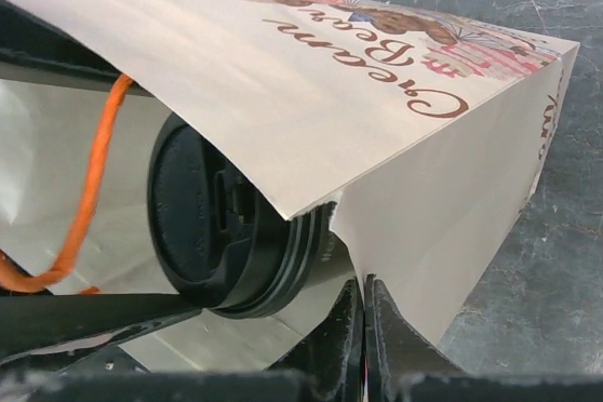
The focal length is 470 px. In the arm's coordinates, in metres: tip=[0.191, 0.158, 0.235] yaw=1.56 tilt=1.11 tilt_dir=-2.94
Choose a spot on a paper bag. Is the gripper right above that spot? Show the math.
Paper bag: at (377, 107)
Spot straight below the gripper: (485, 306)
Offset right in the image ≈ 0.008 m, ignoring height (the point only appears left of the landing spot because of the viewpoint)
Offset up in the image ≈ 0.057 m
Image right, in the arm's axes = (cos(yaw), sin(yaw)) = (cos(1.56), sin(1.56)) = (0.011, 1.000)
Image up, in the arm's axes = (-sin(yaw), cos(yaw)) = (-1.000, 0.011)
Move = offset right × image right + offset up × image up = 0.008 × (0.011, 1.000) + 0.057 × (-1.000, 0.011) = (-0.057, 0.009) m
Target = tip + move = (0.191, 0.158) + (-0.057, 0.009) = (0.134, 0.167) m
Distance to move = √((-0.057)² + 0.009²) = 0.058 m
Lined up (within 0.02 m)? 0.058 ≥ 0.02, so no
